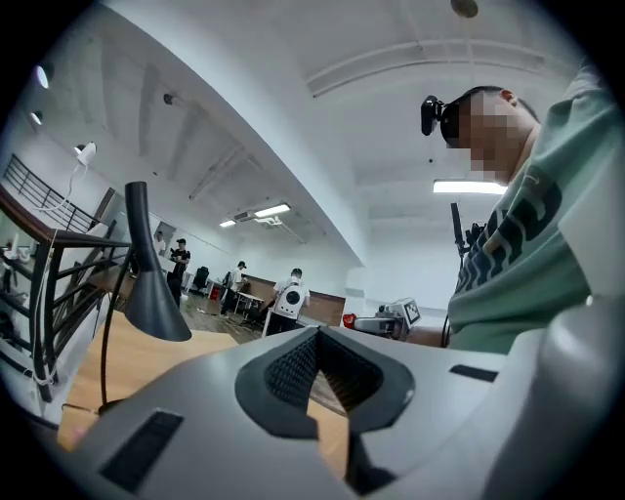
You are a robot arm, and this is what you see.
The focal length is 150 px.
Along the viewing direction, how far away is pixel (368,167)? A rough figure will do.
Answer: 226 centimetres
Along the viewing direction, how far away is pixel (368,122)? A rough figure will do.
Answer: 159 centimetres
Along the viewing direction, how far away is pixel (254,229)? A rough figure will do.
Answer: 543 centimetres
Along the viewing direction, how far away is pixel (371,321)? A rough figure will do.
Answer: 29 centimetres
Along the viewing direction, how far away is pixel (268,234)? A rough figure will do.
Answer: 550 centimetres
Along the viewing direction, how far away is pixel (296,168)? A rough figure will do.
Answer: 124 centimetres
